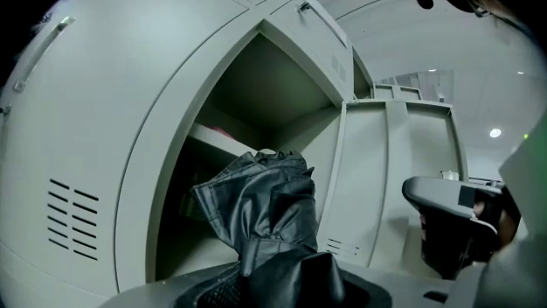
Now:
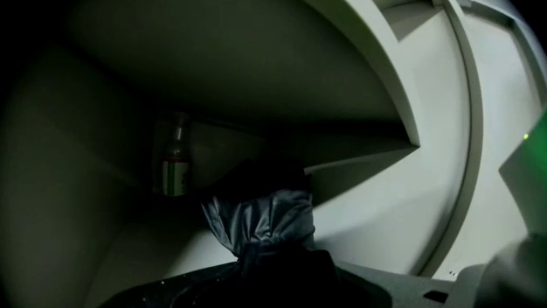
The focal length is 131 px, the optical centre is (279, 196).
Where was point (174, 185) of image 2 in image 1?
[187, 210]
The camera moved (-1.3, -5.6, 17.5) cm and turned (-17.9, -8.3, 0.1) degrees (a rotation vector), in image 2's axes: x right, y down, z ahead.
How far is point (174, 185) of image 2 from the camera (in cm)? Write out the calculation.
Same point in image 1: (187, 210)
Lens distortion: too large to triangulate
Estimated depth ≈ 25.2 cm
